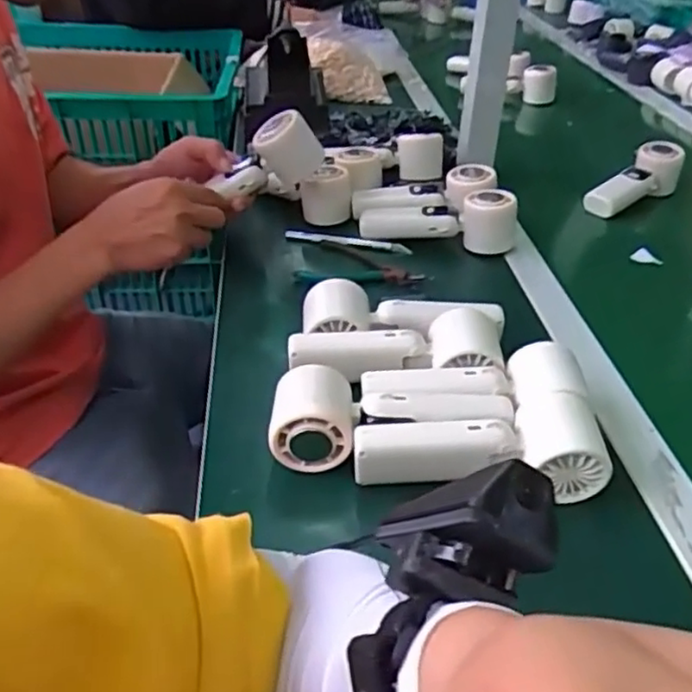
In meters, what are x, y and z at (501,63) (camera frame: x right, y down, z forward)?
(0.192, -0.350, 0.812)

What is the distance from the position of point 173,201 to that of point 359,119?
45.4 centimetres

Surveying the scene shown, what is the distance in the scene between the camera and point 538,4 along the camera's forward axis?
5.968 ft

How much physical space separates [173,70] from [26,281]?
83.0 cm

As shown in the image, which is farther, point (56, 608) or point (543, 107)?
point (543, 107)

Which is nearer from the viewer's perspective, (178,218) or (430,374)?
(430,374)

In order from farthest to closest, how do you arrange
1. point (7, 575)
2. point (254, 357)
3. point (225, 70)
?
point (225, 70) → point (254, 357) → point (7, 575)

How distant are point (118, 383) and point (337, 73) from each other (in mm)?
619

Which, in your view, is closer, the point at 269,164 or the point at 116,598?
the point at 116,598

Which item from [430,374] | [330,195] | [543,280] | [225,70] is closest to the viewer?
[430,374]

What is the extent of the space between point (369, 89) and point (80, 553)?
3.345 feet

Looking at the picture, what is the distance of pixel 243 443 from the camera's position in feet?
1.78

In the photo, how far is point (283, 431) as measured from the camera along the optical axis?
45.0cm

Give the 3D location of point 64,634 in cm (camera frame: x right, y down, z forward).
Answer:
(-8.1, 8.3, 20.0)

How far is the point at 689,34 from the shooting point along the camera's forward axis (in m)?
1.36

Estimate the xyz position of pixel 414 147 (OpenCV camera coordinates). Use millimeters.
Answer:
(88, -254, 849)

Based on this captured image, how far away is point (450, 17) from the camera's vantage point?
5.560 ft

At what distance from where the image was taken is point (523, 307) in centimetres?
64.5

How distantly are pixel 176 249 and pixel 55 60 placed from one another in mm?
852

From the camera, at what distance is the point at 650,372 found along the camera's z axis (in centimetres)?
100.1

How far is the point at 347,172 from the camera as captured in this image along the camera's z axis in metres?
0.75

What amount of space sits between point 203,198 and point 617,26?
1255 millimetres

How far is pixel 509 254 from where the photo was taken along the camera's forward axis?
0.71m
